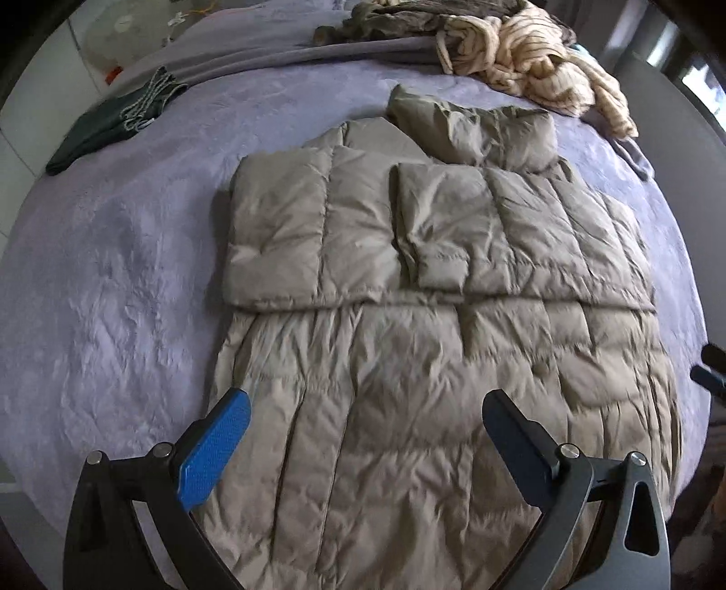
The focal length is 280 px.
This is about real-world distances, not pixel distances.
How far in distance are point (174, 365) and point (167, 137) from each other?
38.5cm

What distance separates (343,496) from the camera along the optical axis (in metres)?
0.180

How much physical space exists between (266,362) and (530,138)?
396 millimetres

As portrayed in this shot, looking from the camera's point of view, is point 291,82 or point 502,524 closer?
point 502,524

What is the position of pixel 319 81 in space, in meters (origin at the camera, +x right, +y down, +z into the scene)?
(-0.083, -0.406, 0.371)

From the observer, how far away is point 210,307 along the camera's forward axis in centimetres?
23.5

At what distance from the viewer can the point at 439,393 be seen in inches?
7.97

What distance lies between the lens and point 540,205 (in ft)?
0.800

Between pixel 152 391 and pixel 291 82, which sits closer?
pixel 152 391

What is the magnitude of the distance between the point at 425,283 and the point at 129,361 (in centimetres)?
29.9

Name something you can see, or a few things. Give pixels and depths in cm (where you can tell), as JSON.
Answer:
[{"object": "purple bedspread", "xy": [113, 282]}, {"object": "white fan", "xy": [120, 36]}, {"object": "cream striped garment", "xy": [536, 59]}, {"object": "olive garment", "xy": [389, 22]}, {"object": "dark green folded garment", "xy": [108, 122]}, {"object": "large tan quilted puffer coat", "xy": [408, 317], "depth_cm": 22.6}]

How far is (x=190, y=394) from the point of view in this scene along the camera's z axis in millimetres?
208

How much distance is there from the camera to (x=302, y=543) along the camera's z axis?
16.4cm

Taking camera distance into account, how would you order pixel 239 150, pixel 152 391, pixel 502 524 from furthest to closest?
pixel 239 150, pixel 152 391, pixel 502 524

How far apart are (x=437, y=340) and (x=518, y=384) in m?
0.081

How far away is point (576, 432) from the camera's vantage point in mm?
187

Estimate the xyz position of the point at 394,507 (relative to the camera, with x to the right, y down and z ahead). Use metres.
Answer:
(0.021, 0.149, 0.174)

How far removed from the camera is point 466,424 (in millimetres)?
192
